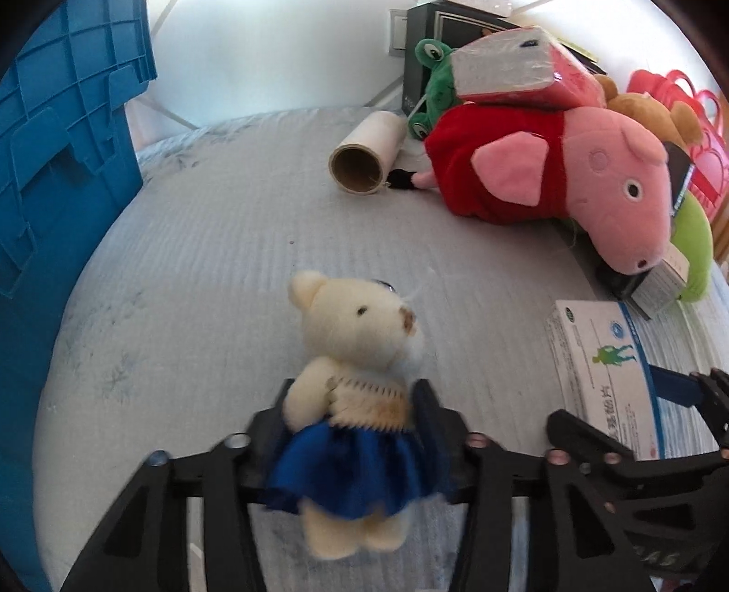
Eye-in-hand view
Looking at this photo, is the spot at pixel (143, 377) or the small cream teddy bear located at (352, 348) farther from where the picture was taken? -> The spot at pixel (143, 377).
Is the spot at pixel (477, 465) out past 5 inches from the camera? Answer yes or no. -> No
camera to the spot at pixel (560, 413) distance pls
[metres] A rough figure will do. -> I'd say 0.11 metres.
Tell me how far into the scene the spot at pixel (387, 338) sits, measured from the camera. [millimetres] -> 96 millimetres or so.
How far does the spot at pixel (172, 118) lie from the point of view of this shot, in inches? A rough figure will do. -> 14 inches, roughly.
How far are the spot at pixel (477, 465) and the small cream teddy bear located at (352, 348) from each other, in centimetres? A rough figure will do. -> It's about 6 centimetres.
